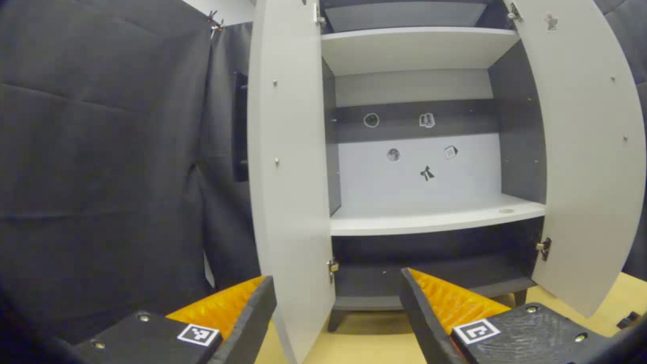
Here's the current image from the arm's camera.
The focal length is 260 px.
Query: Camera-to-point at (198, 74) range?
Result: 41.8 inches.
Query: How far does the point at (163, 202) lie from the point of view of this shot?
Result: 34.8 inches.
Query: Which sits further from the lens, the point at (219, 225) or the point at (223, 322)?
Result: The point at (219, 225).
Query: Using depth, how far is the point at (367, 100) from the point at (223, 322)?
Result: 30.4 inches.
